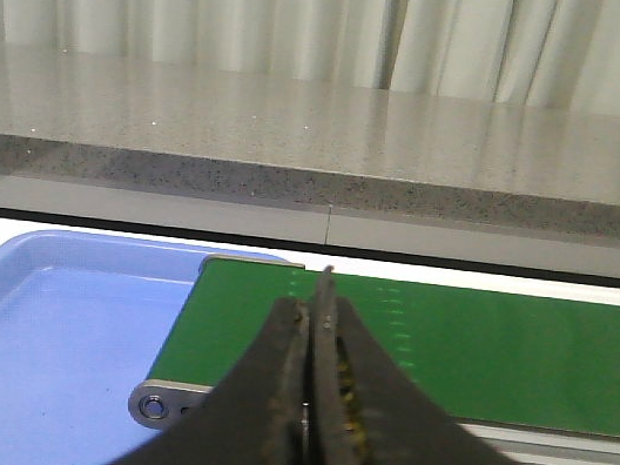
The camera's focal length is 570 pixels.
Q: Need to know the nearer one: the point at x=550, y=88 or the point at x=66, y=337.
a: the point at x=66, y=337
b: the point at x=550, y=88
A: a
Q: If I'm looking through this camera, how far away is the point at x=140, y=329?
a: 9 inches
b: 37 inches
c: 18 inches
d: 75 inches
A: c
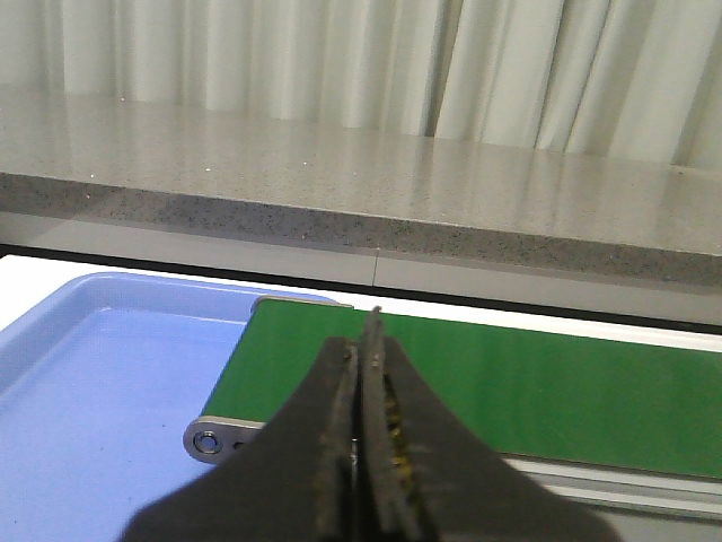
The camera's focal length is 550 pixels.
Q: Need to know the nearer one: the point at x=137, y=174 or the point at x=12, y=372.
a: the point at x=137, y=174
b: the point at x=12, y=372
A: b
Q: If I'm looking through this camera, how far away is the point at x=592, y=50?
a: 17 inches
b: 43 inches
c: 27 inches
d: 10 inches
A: b
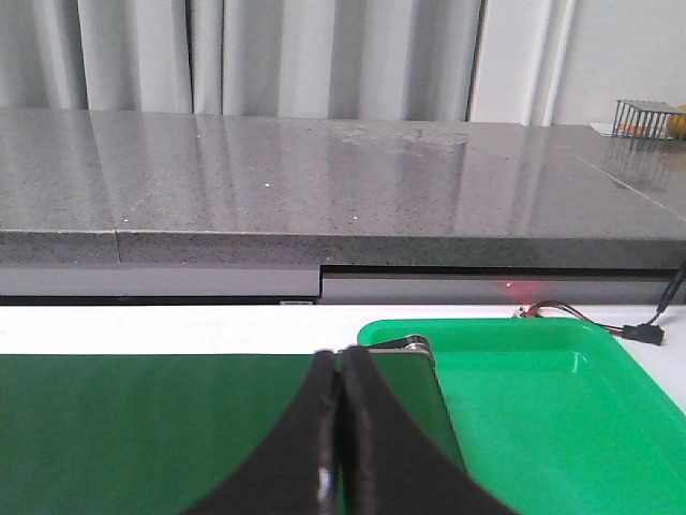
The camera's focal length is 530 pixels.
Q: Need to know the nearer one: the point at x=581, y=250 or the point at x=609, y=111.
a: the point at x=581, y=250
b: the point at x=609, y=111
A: a
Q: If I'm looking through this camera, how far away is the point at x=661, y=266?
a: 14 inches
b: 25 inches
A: b
